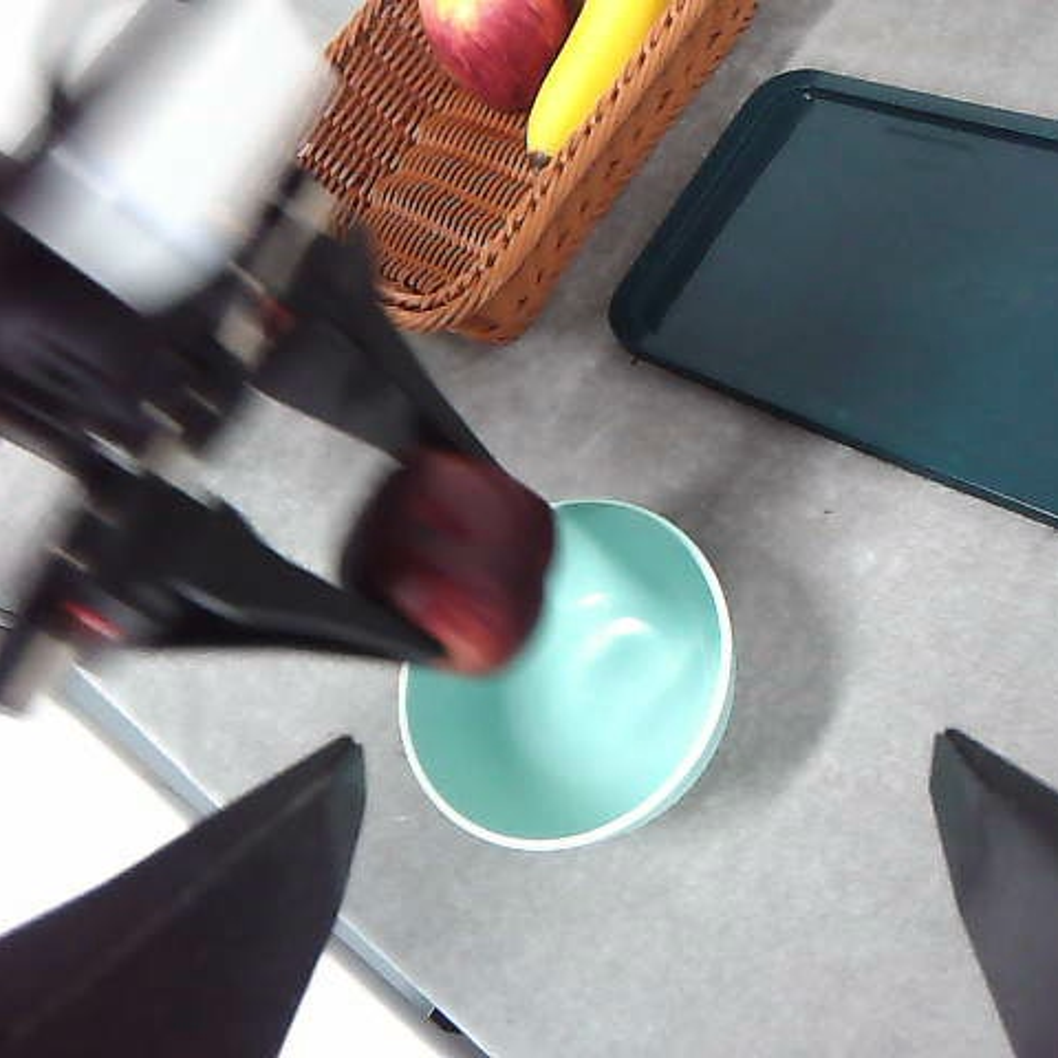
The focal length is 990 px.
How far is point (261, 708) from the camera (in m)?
0.43
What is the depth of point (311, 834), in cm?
10.5
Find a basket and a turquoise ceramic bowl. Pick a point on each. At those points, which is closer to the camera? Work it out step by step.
Basket: pixel (402, 120), depth ≈ 53.6 cm
Turquoise ceramic bowl: pixel (565, 750), depth ≈ 37.6 cm
Comparison: 37.6 < 53.6
Closer: turquoise ceramic bowl
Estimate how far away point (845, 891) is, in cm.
32.1
